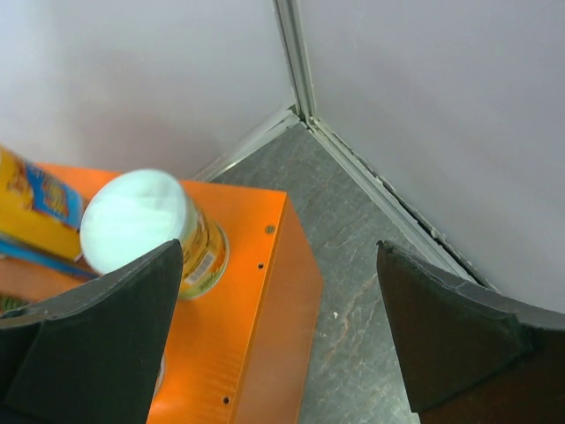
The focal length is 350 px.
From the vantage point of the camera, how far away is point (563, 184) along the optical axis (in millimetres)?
330

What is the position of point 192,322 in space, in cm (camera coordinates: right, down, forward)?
(-7.1, 8.7, 27.3)

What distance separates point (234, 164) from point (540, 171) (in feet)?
1.829

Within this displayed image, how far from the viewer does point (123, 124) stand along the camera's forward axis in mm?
558

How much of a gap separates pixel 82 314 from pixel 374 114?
0.566 meters

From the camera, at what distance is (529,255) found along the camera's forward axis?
1.461 feet

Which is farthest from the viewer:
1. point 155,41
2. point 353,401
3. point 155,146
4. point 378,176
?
point 378,176

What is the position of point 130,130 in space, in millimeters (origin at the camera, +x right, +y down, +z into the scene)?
(-255, -139, 574)

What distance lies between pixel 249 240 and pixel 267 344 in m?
0.095

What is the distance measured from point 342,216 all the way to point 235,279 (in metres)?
0.409

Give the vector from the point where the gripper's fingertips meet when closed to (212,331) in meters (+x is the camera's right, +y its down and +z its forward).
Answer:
(-0.053, 0.075, 0.118)

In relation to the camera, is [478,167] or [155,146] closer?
[478,167]

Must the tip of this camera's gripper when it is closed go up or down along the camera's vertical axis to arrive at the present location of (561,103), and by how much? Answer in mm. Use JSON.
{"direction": "up", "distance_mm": 108}

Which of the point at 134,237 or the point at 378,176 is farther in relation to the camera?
the point at 378,176

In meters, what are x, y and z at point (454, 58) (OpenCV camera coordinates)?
(0.178, -0.160, 0.354)

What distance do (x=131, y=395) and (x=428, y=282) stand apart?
0.092 m

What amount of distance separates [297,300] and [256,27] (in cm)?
45.4

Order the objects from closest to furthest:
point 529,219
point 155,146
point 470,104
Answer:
point 470,104, point 529,219, point 155,146

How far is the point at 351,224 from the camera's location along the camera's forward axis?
64.7 centimetres

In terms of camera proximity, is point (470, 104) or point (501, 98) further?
point (470, 104)

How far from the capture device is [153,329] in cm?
11.6

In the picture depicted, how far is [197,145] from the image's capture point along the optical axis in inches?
27.36

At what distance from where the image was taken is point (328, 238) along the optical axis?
0.645 meters

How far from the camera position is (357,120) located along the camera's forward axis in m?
0.648

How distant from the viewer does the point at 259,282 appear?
10.87 inches

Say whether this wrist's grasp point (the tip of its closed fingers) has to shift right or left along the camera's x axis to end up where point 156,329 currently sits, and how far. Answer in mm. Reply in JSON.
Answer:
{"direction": "left", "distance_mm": 42}

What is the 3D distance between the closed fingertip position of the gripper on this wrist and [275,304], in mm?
176
